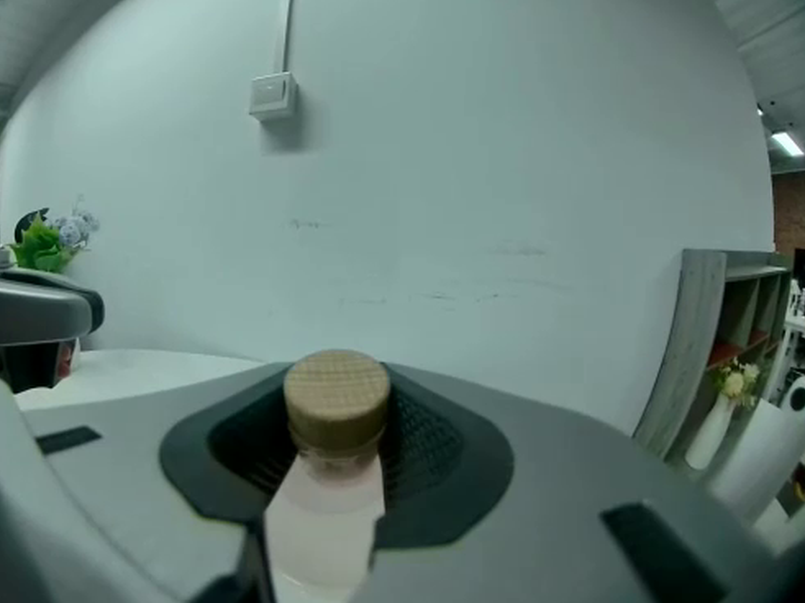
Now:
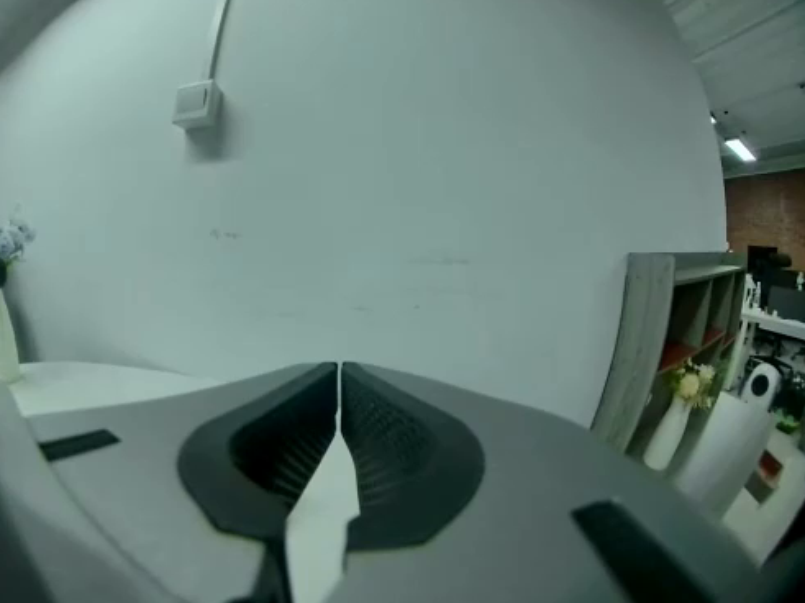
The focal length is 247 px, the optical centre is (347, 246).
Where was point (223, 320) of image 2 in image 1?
[300, 308]
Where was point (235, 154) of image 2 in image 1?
[311, 146]
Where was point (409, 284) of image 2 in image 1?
[485, 275]
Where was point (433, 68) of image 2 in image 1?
[504, 64]
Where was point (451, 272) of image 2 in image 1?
[525, 264]
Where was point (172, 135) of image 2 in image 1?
[247, 126]
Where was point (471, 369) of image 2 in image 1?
[537, 360]
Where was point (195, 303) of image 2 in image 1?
[271, 292]
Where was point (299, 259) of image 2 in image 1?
[380, 249]
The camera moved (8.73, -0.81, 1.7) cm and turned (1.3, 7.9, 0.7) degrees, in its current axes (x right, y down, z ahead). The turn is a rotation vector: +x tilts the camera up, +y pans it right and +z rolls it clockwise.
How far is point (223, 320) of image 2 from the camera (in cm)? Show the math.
Same point in image 1: (300, 308)
Lens distortion: too large to triangulate
Estimated depth: about 46.3 cm
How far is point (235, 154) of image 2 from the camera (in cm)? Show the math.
Same point in image 1: (311, 146)
Lens distortion: too large to triangulate
Estimated depth: about 45.2 cm
